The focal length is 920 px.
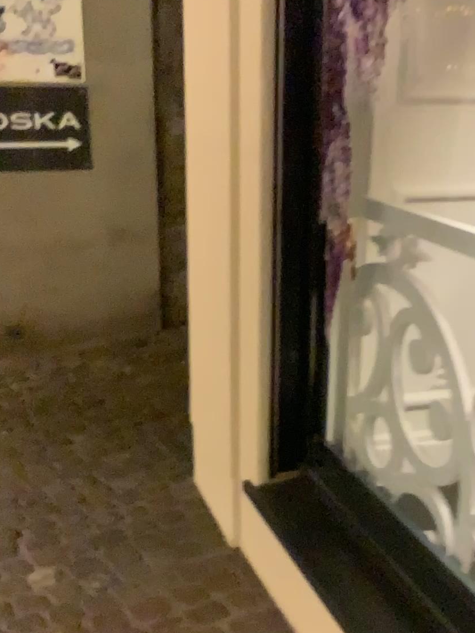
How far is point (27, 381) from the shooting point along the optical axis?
4.39m

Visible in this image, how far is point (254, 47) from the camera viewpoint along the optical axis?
7.72ft

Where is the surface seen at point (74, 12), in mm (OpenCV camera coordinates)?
(-781, -1454, 4567)

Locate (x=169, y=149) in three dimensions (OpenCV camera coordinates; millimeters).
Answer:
(-365, -884, 4995)

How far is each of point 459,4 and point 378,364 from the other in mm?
887

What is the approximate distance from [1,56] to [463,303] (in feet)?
9.70

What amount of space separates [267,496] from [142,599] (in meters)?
0.44

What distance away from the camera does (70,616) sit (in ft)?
7.90

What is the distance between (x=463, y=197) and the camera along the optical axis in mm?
2345

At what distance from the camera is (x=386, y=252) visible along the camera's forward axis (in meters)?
2.16

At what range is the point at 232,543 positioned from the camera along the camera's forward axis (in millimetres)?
2747

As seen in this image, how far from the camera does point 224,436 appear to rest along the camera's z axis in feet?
8.96

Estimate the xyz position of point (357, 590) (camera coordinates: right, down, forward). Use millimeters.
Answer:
(267, 612, 2009)

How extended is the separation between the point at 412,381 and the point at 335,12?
894 mm

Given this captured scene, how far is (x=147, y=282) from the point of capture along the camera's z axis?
197 inches

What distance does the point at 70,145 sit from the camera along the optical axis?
4.72 metres
